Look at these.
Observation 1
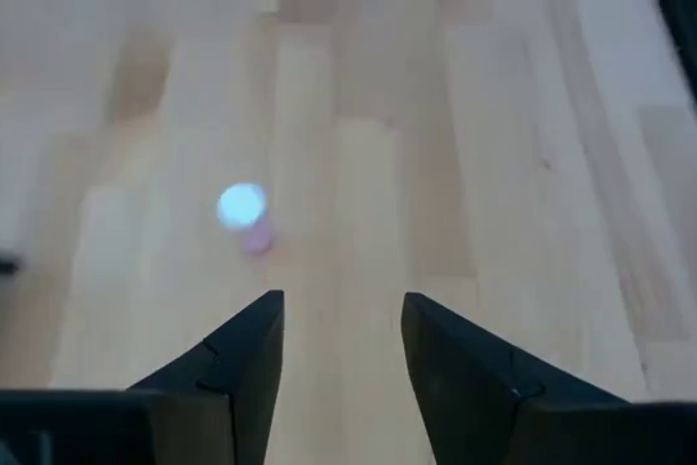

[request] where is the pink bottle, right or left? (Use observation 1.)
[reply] Left
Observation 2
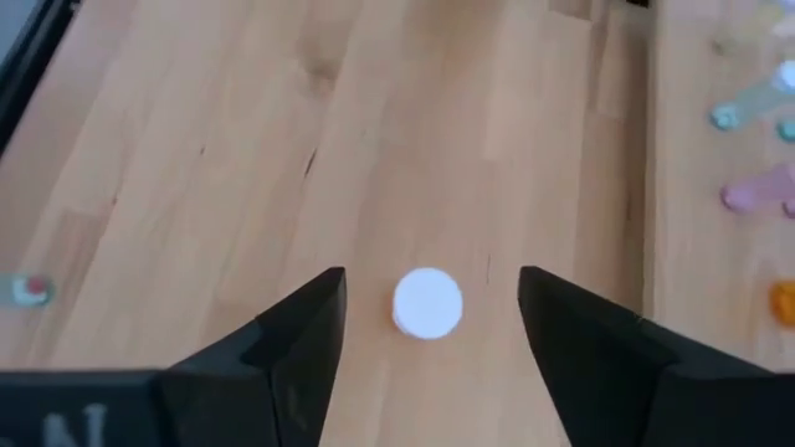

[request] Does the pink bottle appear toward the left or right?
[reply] Right
